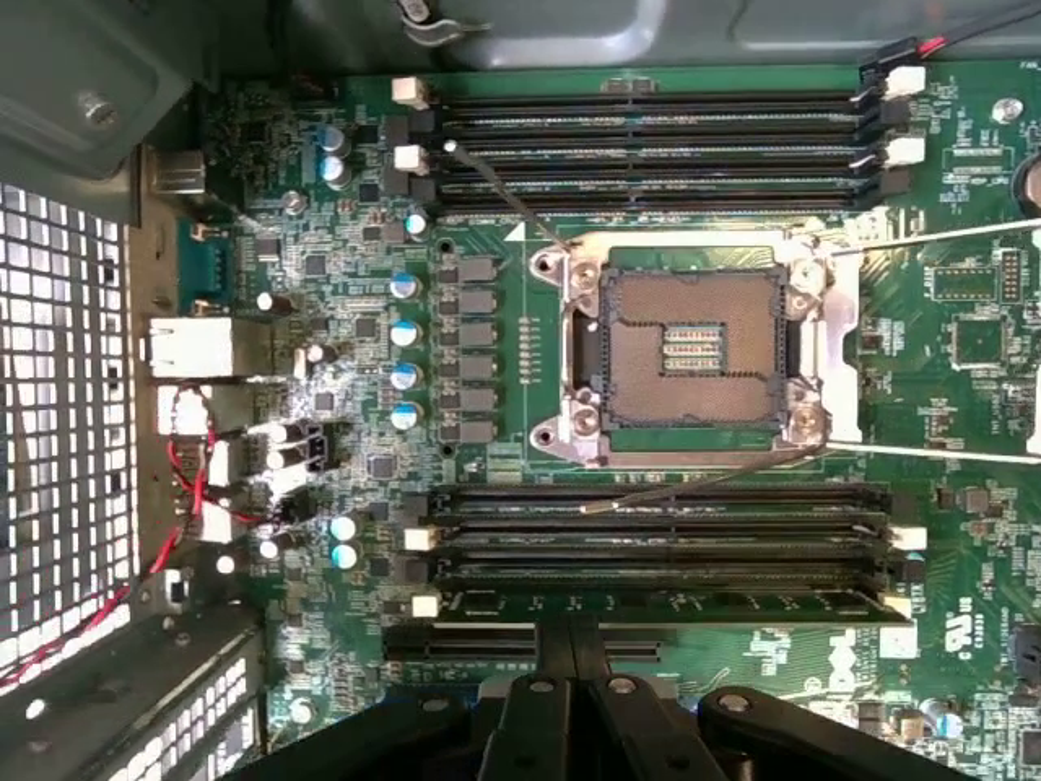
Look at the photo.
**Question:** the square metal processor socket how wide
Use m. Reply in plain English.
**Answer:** The real width of the square metal processor socket is roughly 0.058 m.

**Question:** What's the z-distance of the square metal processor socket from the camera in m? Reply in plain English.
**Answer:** Seen from the camera, the square metal processor socket lies at a depth of 0.206 m.

